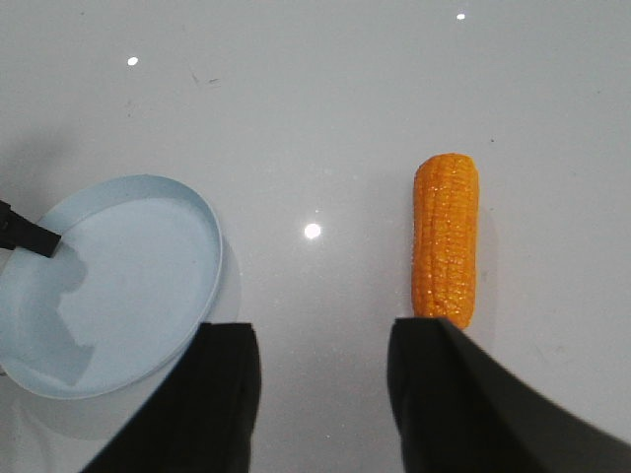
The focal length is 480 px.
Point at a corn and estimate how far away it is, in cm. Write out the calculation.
Position in the image: (446, 181)
Endpoints: (414, 239), (475, 241)
Size in the image = sqrt((475 - 414)^2 + (241 - 239)^2) = 61 px
Physical size ≈ 3.8 cm
Depth = focal length * physical size / size in the image = 480 * 3.8 / 61 = 29.9 cm
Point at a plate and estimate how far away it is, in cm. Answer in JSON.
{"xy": [95, 315], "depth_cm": 37.4}
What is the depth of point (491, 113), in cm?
40.0
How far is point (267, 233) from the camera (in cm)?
38.4
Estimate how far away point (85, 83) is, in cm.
53.8
